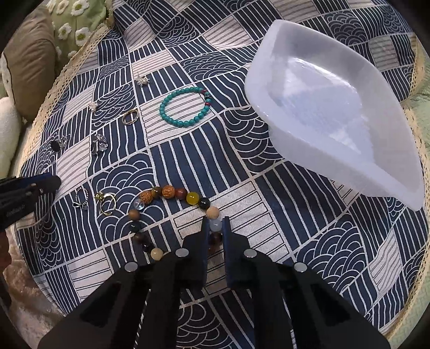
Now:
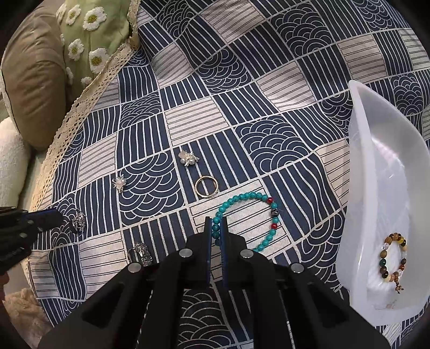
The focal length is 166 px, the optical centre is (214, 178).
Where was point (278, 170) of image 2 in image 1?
[209, 78]
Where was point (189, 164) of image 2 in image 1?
[143, 84]
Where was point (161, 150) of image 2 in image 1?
[125, 83]
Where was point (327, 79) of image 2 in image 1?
[261, 23]
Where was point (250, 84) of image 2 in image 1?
[198, 38]
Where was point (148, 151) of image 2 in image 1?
[116, 86]
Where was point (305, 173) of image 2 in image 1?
[232, 78]
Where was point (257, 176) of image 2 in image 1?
[190, 82]
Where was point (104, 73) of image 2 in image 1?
[87, 46]
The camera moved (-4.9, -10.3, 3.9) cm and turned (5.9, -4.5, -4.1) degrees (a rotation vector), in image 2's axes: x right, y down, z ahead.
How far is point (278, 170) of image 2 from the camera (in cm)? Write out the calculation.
Match in image 1: (209, 78)
Lens distortion: too large to triangulate
Depth by eye ≈ 16.3 cm
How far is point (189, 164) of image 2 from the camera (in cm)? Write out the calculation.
Match in image 1: (143, 84)
Lens distortion: too large to triangulate
Depth by eye ≈ 17.5 cm
